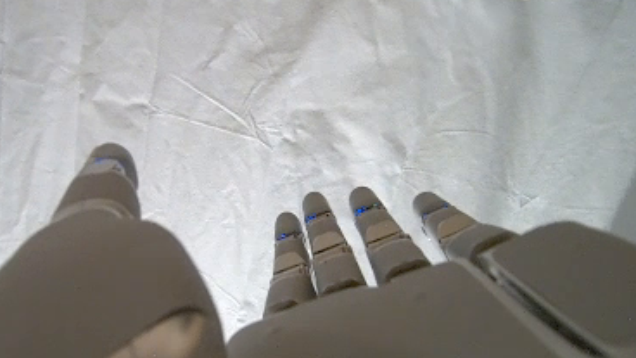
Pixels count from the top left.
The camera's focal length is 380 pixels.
- What distance separates the spot at pixel 158,134 from the camera (centimeters)? No need to be exact. Use a full sentence.
- The distance between the lens and the spot at pixel 158,134 is 57 centimeters.
- Of the two, the spot at pixel 458,175 and the wrinkled white sheet at pixel 33,54, which is closest to the camera? Use a full sentence.
- Looking at the spot at pixel 458,175 and the wrinkled white sheet at pixel 33,54, the camera sits closer to the wrinkled white sheet at pixel 33,54.
- Guess how far the spot at pixel 358,179 is from the lens. In centimeters, please. No need to be exact. Use a full sentence.
- The z-distance from the camera to the spot at pixel 358,179 is 64 centimeters.
- Please report the distance between the lens and the spot at pixel 597,116. In centimeters, please. No need to be exact. Use a full sentence.
- From where the picture was taken, the spot at pixel 597,116 is about 64 centimeters away.
- Compute the depth of the spot at pixel 305,123 in camera coordinates. In centimeters, please. No need to be exact. Use a full sentence.
- The spot at pixel 305,123 sits 60 centimeters from the camera.
- Estimate the distance from the camera to the spot at pixel 593,19. In centimeters, please. No need to be exact. Use a full sentence.
- The distance from the camera to the spot at pixel 593,19 is 62 centimeters.
- From this vantage point, how far off is the spot at pixel 305,26 (centimeters)? No need to be exact. Use a full sentence.
- The distance between the lens and the spot at pixel 305,26 is 57 centimeters.
- What distance is there between the wrinkled white sheet at pixel 33,54 and the spot at pixel 597,116 (centimeters)? No need to be exact. Use a full sentence.
- The distance from the wrinkled white sheet at pixel 33,54 to the spot at pixel 597,116 is 83 centimeters.
